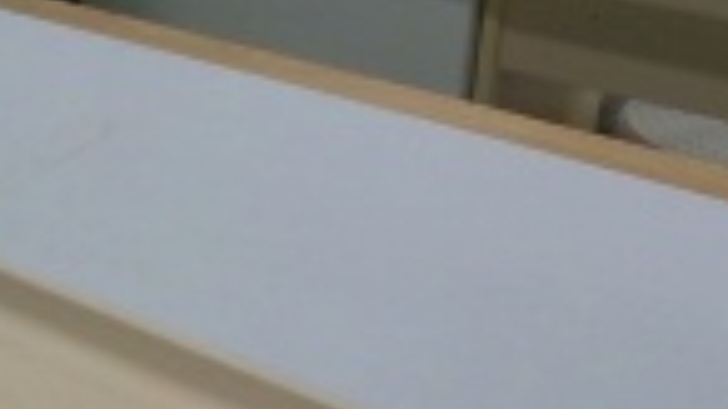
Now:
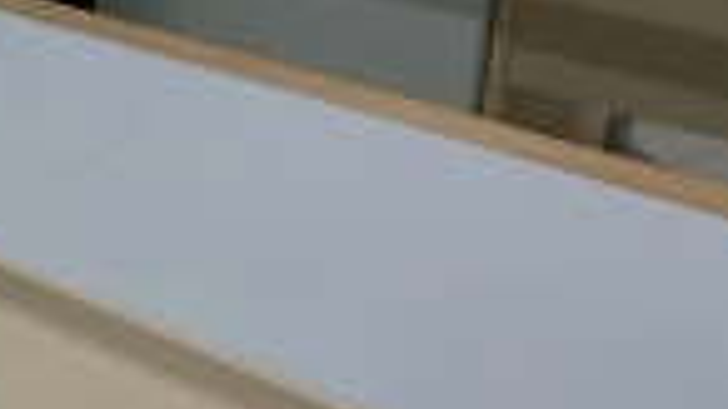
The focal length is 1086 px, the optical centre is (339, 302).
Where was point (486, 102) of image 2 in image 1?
[477, 86]
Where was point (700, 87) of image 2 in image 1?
[692, 67]
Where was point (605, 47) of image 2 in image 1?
[596, 28]
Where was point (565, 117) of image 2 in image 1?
[559, 100]
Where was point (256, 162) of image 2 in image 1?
[241, 151]
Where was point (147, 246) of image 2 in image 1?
[129, 239]
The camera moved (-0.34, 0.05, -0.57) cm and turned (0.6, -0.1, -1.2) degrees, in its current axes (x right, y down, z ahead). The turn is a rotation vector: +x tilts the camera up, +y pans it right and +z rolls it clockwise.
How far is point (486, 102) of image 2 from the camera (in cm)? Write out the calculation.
In image 1: (477, 86)
Lens distortion: small
With the camera's turn undone = (477, 86) rotated by (-0.6, 0.1, 1.2) degrees = (483, 101)
Parallax in x = 483 - 486 = -3 px, too small to triangulate
Depth by eye ≈ 153.7 cm
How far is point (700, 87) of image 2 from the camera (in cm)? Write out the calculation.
In image 1: (692, 67)
Lens distortion: small
With the camera's turn undone = (692, 67) rotated by (-0.6, 0.1, 1.2) degrees = (698, 86)
Parallax in x = 698 - 700 = -2 px, too small to triangulate
Depth by eye ≈ 138.8 cm
